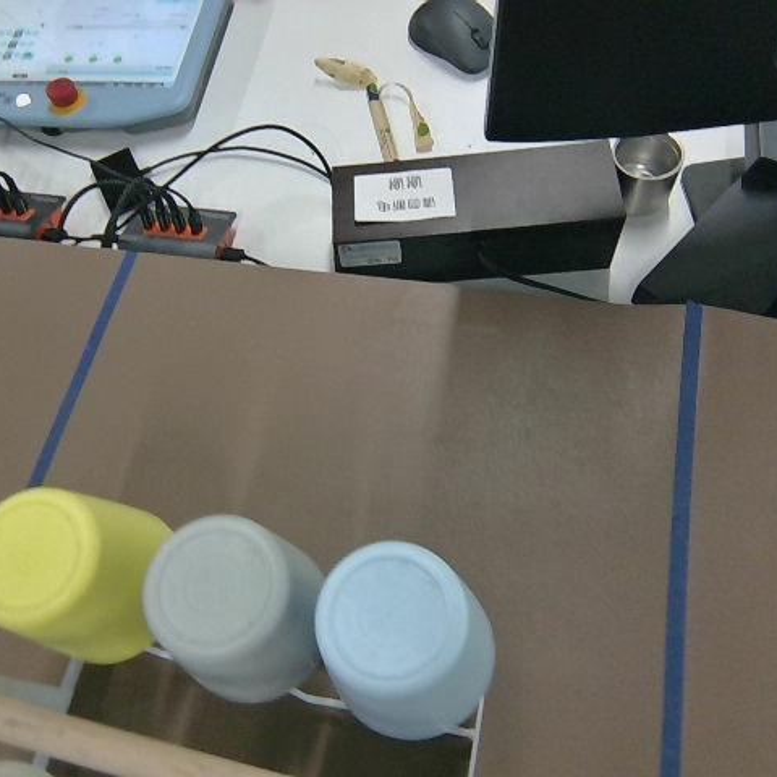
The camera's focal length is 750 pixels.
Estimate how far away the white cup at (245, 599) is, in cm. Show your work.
True size ≈ 6.1 cm
Edges: (182, 668), (294, 548)
Apparent size = √((294 − 182)² + (668 − 548)²) = 164 px
Depth = focal length × true size / apparent size = 750 × 6.1 / 164 = 27.9 cm
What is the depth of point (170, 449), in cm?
48.8
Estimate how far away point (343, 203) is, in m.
0.605
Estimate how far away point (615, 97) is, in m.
0.486
